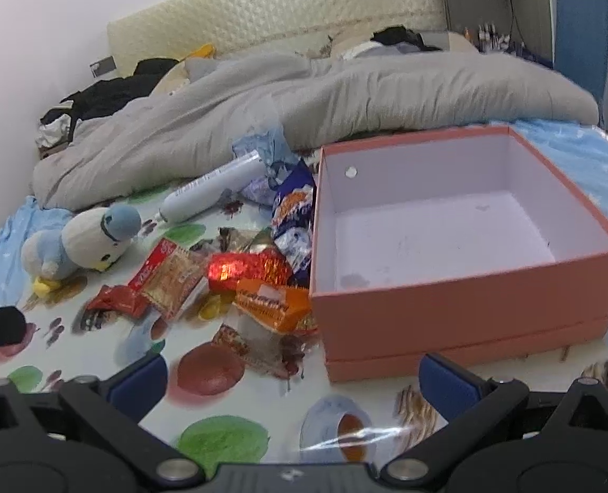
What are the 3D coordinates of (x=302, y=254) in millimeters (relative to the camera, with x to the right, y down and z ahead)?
(-2, 10, 485)

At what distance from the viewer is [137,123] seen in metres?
0.916

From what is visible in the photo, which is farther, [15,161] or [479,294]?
[15,161]

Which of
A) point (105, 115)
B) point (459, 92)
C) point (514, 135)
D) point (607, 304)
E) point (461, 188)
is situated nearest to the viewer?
point (607, 304)

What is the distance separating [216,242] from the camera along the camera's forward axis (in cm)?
58.0

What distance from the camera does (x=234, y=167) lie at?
0.721m

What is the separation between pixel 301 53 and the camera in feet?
6.180

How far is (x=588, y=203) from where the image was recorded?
0.339m

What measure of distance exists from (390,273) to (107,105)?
148.8cm

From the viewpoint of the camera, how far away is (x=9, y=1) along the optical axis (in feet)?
4.550

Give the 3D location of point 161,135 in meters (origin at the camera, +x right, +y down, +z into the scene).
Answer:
(-0.342, -0.273, 0.885)

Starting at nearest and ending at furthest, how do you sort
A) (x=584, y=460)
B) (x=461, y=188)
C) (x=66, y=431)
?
1. (x=584, y=460)
2. (x=66, y=431)
3. (x=461, y=188)

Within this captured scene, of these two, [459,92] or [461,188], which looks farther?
[459,92]

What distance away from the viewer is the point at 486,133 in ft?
1.812

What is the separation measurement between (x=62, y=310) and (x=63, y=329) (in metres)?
0.061

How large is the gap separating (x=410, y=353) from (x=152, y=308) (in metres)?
0.379

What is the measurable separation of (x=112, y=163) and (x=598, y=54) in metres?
1.843

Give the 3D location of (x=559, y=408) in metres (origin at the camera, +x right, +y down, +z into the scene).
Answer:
(0.055, 0.034, 0.066)

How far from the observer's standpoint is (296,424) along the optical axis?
34.9 centimetres

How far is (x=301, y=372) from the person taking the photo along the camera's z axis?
0.403m

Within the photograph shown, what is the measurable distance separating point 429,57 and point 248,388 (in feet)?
3.373

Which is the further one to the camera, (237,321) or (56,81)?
(56,81)

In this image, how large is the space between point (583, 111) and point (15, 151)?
2.314m
